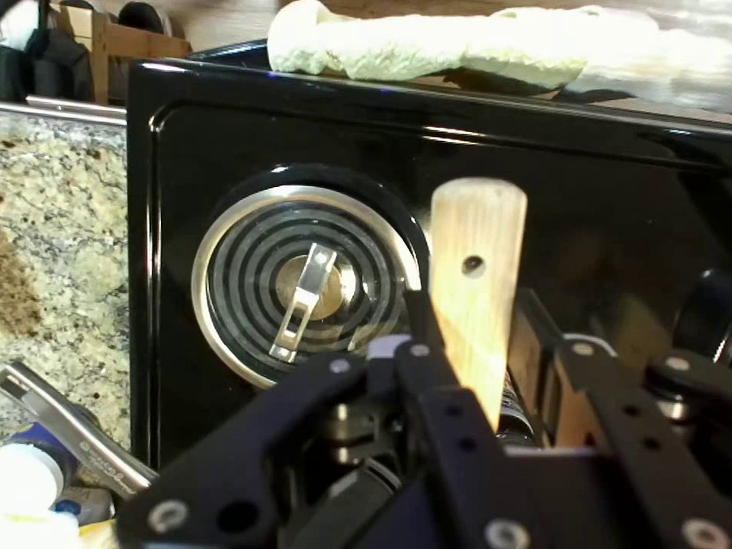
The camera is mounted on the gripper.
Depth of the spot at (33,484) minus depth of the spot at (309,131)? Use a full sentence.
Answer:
The distance from the camera to the spot at (33,484) minus the distance to the spot at (309,131) comes out to 74 mm.
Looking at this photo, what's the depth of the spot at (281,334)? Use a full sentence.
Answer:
The camera depth at the spot at (281,334) is 393 mm.
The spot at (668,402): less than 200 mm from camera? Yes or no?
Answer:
Yes.
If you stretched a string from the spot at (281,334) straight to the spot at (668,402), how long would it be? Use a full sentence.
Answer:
As the crow flies, the spot at (281,334) to the spot at (668,402) is 314 mm.
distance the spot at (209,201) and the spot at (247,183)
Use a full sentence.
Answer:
distance from the spot at (209,201) to the spot at (247,183) is roughly 33 mm
